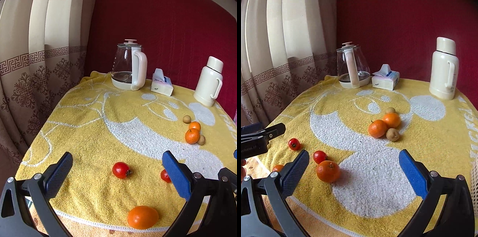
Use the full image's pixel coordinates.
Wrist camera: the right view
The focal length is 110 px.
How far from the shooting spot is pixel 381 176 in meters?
0.169

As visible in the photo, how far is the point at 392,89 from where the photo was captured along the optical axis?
42.3 cm

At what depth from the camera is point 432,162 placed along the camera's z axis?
16.9cm

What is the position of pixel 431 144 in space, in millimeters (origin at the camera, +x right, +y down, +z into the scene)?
(158, 55, 204)

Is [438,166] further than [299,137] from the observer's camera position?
No

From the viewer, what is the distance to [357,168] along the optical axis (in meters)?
0.187

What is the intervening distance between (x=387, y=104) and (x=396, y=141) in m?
0.140

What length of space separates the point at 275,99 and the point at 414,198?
669 millimetres

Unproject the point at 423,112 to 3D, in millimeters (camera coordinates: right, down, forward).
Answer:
(189, -19, 294)

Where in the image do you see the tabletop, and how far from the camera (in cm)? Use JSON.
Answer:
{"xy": [436, 127], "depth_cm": 23.9}

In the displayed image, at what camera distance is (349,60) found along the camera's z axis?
0.358 meters

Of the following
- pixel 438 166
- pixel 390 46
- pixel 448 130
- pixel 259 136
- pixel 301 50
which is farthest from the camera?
pixel 390 46

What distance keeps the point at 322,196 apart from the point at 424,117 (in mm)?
305

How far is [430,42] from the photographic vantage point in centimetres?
61.3

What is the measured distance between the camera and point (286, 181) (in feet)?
0.195

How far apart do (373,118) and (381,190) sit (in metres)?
0.189

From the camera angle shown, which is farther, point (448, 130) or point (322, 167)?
point (448, 130)

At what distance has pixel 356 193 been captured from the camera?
145 mm
